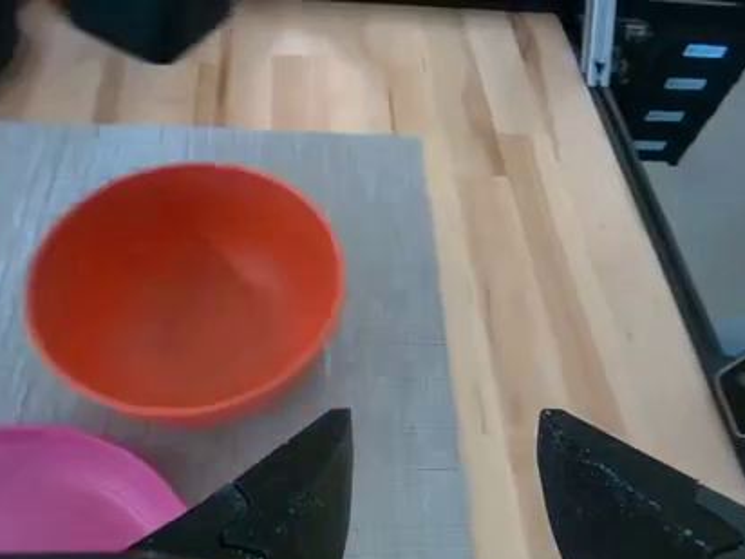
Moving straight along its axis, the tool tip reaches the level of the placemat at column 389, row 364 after 23.0 centimetres.
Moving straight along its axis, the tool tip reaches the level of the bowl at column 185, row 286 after 24.2 centimetres.
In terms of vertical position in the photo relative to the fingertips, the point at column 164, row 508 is further down.
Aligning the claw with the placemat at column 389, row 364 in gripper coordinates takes 1.4 centimetres to the left and 8.4 centimetres down.
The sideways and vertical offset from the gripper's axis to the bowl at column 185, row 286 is 13.6 centimetres to the left and 3.9 centimetres down.
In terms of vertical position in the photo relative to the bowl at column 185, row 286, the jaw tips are further down.
